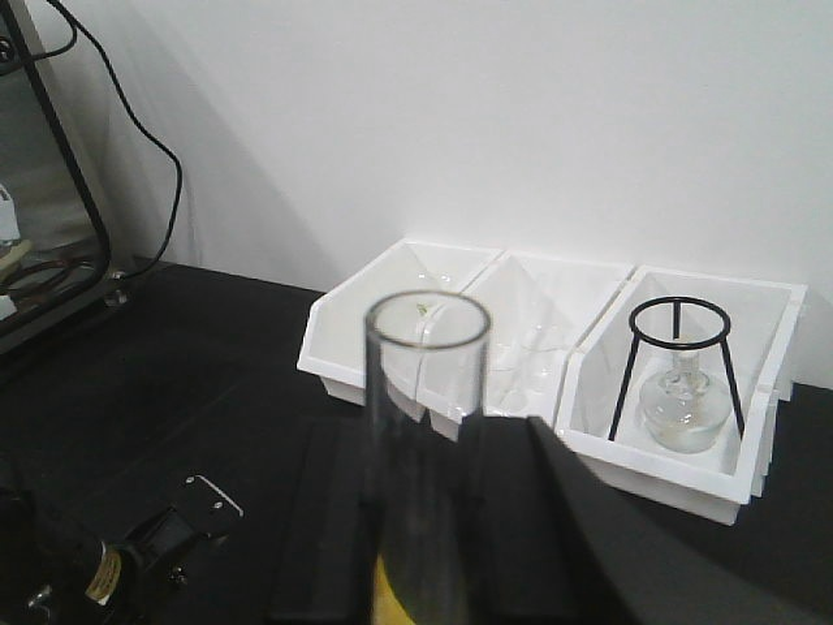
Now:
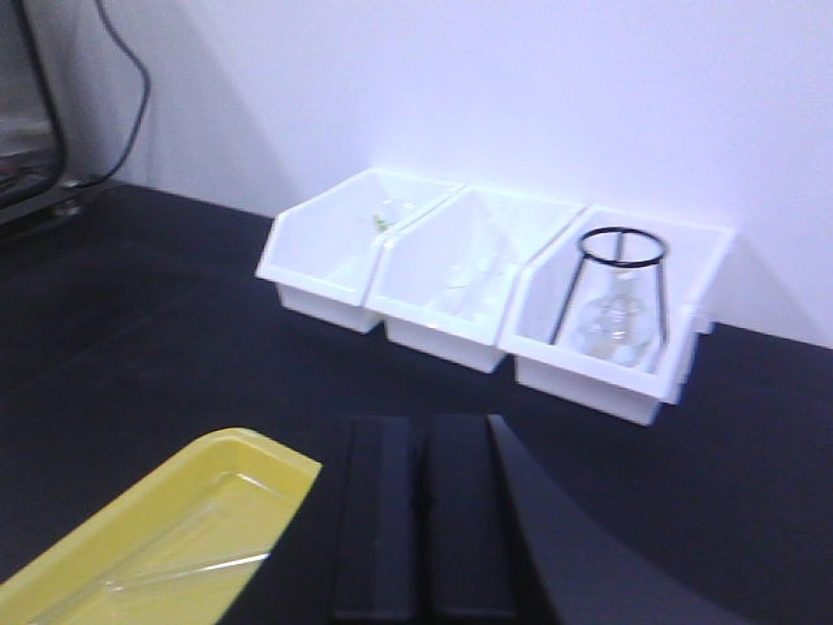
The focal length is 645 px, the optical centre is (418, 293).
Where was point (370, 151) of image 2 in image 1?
[403, 222]
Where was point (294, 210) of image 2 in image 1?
[330, 295]
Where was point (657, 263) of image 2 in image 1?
[722, 341]
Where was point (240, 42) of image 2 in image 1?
[264, 124]
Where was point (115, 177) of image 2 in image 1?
[161, 260]
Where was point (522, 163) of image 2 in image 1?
[562, 226]
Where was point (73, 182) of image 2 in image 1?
[119, 274]
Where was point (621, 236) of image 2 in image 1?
[678, 306]
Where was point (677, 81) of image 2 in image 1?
[723, 135]
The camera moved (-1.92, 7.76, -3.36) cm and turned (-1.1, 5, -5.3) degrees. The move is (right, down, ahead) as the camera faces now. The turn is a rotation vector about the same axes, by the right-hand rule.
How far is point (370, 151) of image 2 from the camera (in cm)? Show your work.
Same point in image 1: (403, 222)
Lens distortion: small
With the camera's turn undone = (403, 222) rotated by (1.1, -5, 5.3) degrees = (354, 205)
Parallax in y = 205 - 151 = 54 px
Pixels from centre = 205 - 293 = -88 px
Depth = (focal length · move down - pixels from centre · move ahead) / parallax = (645 · 7.76 - (-88) · (-3.36)) / 54 = (5005.2 - 295.68) / 54 = 4709.52 / 54 = 87.2 cm
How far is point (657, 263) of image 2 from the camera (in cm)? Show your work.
Same point in image 1: (722, 341)
Lens distortion: small
With the camera's turn undone = (722, 341) rotated by (1.1, -5, 5.3) degrees = (651, 351)
Parallax in y = 351 - 263 = 88 px
Pixels from centre = 351 - 293 = 58 px
Depth = (focal length · move down - pixels from centre · move ahead) / parallax = (645 · 7.76 - 58 · (-3.36)) / 88 = (5005.2 - (-194.88)) / 88 = 5200.08 / 88 = 59.1 cm
